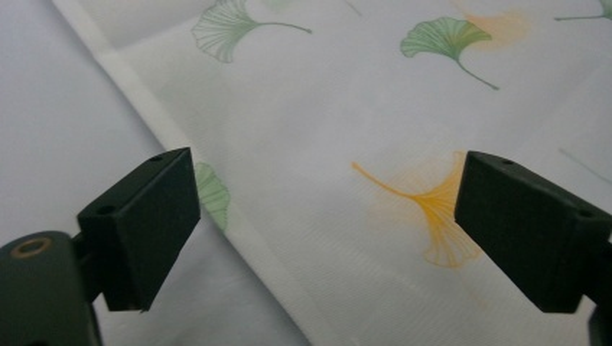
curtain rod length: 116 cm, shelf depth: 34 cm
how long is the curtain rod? 116 cm
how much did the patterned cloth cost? i can't tell its price from a photo.
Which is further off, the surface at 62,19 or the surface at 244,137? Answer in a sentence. Of the pair the surface at 62,19 and the surface at 244,137, the one farther out is the surface at 62,19.
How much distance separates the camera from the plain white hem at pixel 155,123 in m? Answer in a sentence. The range from the camera to the plain white hem at pixel 155,123 is 0.144 meters.
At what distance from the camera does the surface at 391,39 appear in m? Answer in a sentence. Along the camera's viewing axis, the surface at 391,39 is 0.178 meters out.
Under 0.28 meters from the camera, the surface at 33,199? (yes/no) Yes
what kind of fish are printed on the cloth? no fish, they're fan-shaped leaves
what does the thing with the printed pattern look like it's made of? thin woven fabric
